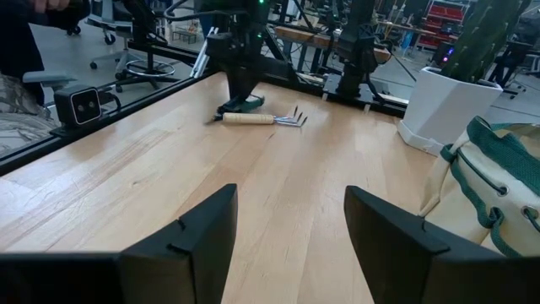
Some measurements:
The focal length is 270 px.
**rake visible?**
Yep.

